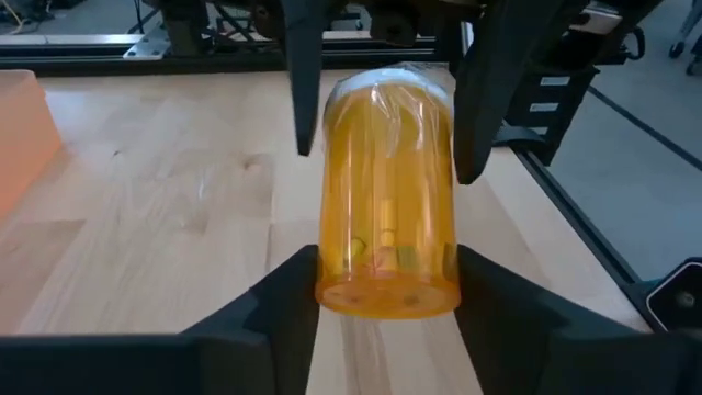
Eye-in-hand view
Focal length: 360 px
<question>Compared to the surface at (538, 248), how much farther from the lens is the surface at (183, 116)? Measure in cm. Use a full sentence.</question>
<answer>From the viewpoint, the surface at (183, 116) is farther than the surface at (538, 248) by approximately 13.7 centimeters.</answer>
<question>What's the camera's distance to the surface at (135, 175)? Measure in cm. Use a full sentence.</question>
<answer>Along the camera's viewing axis, the surface at (135, 175) is 31.3 centimeters out.</answer>
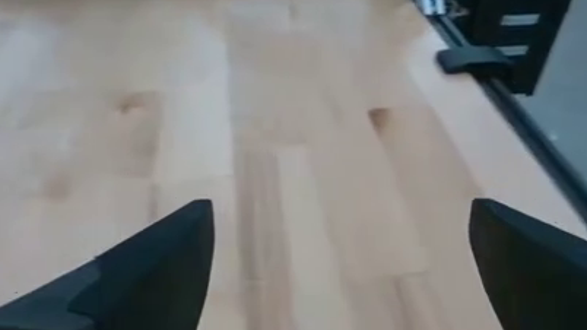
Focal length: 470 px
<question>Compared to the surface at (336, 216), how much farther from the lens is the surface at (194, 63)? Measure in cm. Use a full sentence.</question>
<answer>From the viewpoint, the surface at (194, 63) is farther than the surface at (336, 216) by approximately 11.7 centimeters.</answer>
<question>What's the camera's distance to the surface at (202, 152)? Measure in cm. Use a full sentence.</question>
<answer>Along the camera's viewing axis, the surface at (202, 152) is 29.6 centimeters out.</answer>
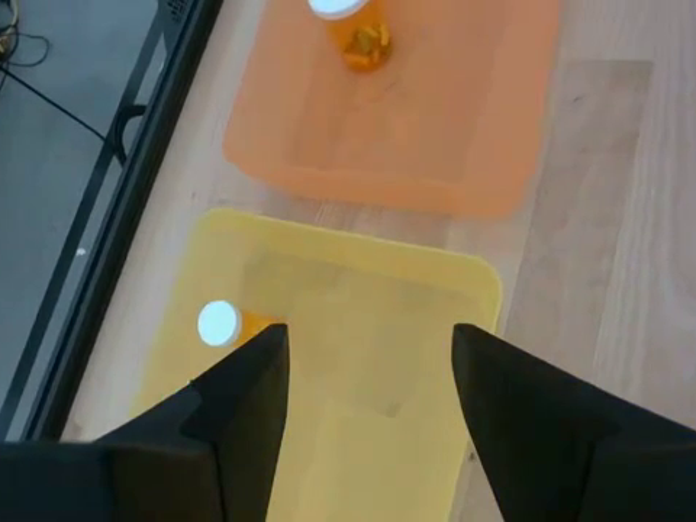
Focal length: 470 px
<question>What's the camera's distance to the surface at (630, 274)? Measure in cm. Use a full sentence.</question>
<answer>Along the camera's viewing axis, the surface at (630, 274) is 26.3 centimeters out.</answer>
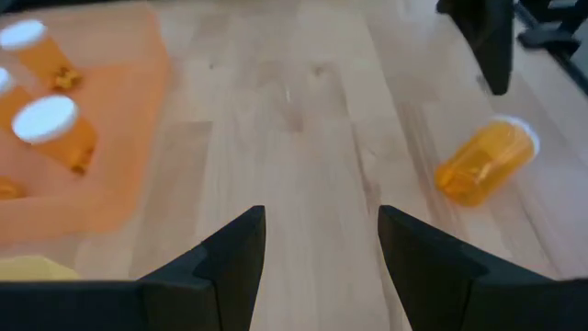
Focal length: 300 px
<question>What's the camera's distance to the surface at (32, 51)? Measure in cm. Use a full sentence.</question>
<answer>Along the camera's viewing axis, the surface at (32, 51) is 30.6 centimeters out.</answer>
